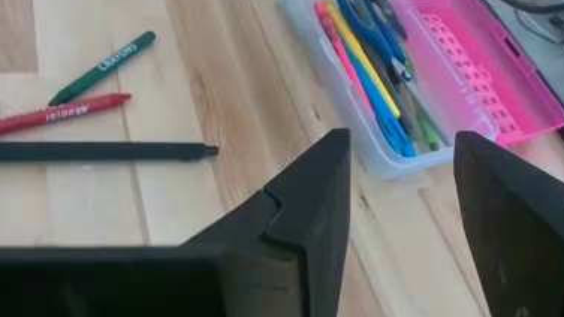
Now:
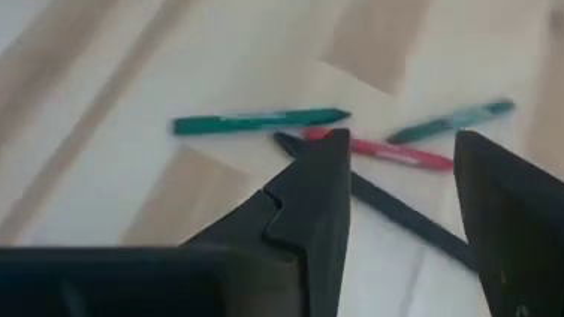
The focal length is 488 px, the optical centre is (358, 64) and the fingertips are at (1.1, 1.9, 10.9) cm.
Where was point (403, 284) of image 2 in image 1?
[129, 201]
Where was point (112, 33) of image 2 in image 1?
out of view
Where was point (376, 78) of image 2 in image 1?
[7, 64]
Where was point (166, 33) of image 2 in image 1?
out of view
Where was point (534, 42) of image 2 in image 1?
out of view
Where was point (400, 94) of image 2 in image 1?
[40, 67]
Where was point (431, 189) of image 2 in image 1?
[112, 122]
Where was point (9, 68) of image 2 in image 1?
out of view
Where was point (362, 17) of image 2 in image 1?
out of view
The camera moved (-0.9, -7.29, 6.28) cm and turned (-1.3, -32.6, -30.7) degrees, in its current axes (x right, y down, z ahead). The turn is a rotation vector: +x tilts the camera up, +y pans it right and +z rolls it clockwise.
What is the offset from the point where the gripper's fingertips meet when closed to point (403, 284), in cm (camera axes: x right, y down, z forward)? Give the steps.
In image 1: (129, 201)
Lens distortion: small
With the camera's turn undone = (129, 201) rotated by (1.3, 32.6, 30.7) degrees = (380, 123)
Parallax in y = 123 - 284 = -161 px
Pixels from centre = 123 - 64 = 59 px
Depth = (focal length · move down - pixels from centre · move ahead) / parallax = (488 · (-7.29) - 59 · 6.28) / (-161) = (-3557.52 - 370.52) / (-161) = -3928.04 / (-161) = 24.4 cm
Right of the camera = (x - centre x) · depth / focal length = (403 - 358) · 24.4 / 488 = 2.2 cm
Down from the camera = (y - centre y) · depth / focal length = (284 - 64) · 24.4 / 488 = 11.0 cm
Offset = (right, down, depth) - fingertips = (2.2, 11.0, 24.4) - (1.1, 1.9, 10.9) = (1.1, 9.1, 13.5) cm
Between the fingers? no
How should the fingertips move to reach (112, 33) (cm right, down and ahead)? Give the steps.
In image 1: out of view, so can't triangulate
Depth ≈ 23.6 cm
Right of the camera = (x - centre x) · depth / focal length = (112 - 358) · 23.6 / 488 = -11.9 cm
Down from the camera = (y - centre y) · depth / focal length = (33 - 64) · 23.6 / 488 = -1.5 cm
Offset = (right, down, depth) - fingertips = (-11.9, -1.5, 23.6) - (1.1, 1.9, 10.9) = (-13.0, -3.4, 12.7) cm
Between the fingers? no
